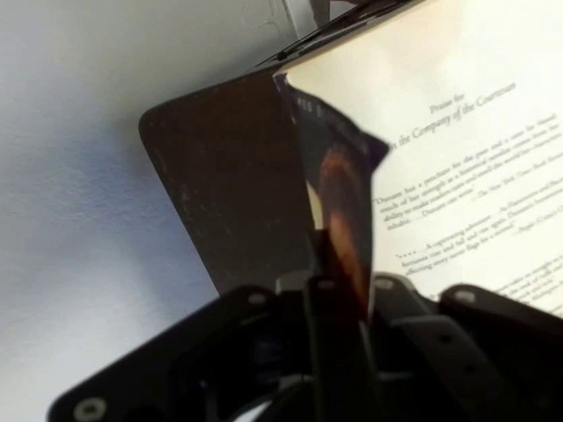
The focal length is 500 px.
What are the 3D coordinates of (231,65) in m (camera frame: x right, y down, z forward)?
(-0.102, -0.296, 1.000)

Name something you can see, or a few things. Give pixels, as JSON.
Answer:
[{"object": "printed page", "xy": [487, 179]}]

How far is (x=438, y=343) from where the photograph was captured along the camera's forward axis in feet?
0.327

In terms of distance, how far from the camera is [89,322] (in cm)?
70.8

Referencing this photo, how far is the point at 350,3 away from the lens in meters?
1.173

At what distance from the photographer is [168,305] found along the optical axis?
82.7cm

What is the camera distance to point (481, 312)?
119mm

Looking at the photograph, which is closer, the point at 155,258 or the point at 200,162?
the point at 200,162

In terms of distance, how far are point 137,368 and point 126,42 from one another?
79.0 cm

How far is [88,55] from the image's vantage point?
728 mm

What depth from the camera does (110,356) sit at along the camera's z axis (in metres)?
0.735

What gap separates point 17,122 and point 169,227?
297 mm

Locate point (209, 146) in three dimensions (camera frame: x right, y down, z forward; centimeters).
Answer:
(-6.7, -6.0, 45.6)

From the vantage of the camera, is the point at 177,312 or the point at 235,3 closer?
the point at 177,312

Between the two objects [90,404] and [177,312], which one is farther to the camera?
[177,312]

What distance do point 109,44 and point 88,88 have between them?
0.090 metres

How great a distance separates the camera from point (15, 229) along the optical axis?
2.050 ft

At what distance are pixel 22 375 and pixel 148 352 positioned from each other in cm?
63.9
